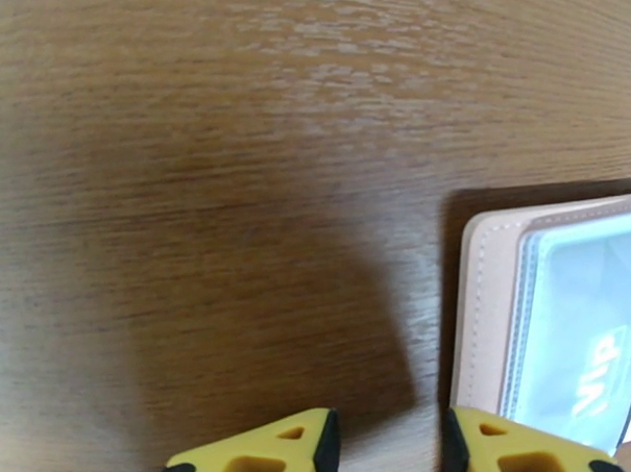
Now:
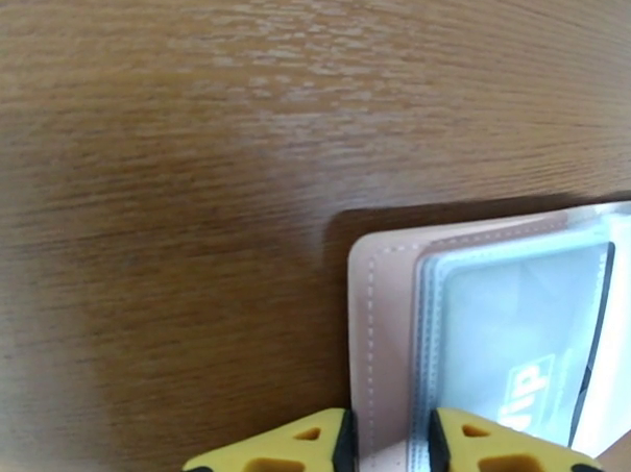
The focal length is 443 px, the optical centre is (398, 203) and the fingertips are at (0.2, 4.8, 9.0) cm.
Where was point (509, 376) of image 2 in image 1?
[590, 346]
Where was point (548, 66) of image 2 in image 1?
[618, 66]
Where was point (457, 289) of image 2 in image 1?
[554, 263]
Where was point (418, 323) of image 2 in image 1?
[519, 295]
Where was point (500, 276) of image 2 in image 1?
[588, 252]
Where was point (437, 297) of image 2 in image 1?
[539, 271]
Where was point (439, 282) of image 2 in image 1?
[541, 258]
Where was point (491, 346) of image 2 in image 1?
[577, 317]
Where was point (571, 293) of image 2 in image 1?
out of view
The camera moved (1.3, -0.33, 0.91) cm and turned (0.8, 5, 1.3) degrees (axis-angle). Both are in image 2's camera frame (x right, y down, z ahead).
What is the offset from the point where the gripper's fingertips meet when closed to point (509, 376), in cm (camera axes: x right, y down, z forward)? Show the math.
Same point in image 1: (590, 346)
Lens distortion: too large to triangulate
Estimated depth: about 9.9 cm
Right of the camera: about 2.7 cm
Down from the camera: about 4.2 cm
Offset = (right, down, depth) - fingertips = (2.7, 4.2, 9.9) - (0.2, 4.8, 9.0) = (2.5, -0.6, 0.9) cm
Between the fingers? maybe
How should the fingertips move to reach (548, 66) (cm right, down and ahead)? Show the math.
Same point in image 1: (618, 66)
Lens distortion: too large to triangulate
Estimated depth: about 10.0 cm
Right of the camera: about 3.7 cm
Down from the camera: about -3.4 cm
Offset = (right, down, depth) - fingertips = (3.7, -3.4, 10.0) - (0.2, 4.8, 9.0) = (3.5, -8.2, 1.0) cm
Between the fingers? no
